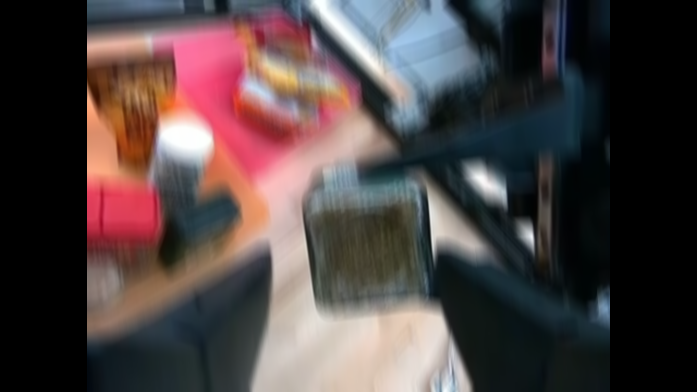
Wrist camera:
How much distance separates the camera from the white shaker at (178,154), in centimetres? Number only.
27.0
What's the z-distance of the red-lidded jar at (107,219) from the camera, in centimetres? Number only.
23.9
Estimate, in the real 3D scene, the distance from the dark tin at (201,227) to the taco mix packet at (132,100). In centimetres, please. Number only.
14.2
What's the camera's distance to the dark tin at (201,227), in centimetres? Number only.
27.5
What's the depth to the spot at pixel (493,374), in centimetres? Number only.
7.9
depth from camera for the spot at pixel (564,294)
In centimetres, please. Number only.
15.2
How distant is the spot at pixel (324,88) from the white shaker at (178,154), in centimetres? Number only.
26.8
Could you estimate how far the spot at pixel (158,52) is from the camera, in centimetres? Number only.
30.2
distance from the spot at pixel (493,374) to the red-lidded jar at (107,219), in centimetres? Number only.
26.1
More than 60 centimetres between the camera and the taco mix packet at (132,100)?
no
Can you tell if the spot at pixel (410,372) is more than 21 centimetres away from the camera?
yes
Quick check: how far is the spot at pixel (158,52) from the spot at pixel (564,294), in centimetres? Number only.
34.4
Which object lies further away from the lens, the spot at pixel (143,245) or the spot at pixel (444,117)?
spot at pixel (444,117)
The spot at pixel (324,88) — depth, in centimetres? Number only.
49.1
